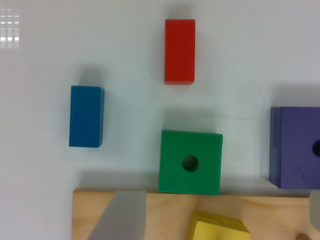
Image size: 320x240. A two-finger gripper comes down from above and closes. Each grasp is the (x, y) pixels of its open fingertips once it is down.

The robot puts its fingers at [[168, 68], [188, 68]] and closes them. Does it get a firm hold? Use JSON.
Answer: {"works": false, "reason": "too_narrow"}

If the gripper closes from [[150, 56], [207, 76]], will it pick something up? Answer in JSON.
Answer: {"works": true}

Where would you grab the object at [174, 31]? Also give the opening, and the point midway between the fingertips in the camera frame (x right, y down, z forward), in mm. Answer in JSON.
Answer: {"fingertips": [[154, 55], [203, 55]], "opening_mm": 50, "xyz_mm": [18, -64, 307]}

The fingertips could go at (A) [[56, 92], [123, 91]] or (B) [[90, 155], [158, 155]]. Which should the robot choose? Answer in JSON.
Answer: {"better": "A", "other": "slips"}

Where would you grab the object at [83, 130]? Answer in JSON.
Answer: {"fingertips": [[65, 116], [114, 117]]}

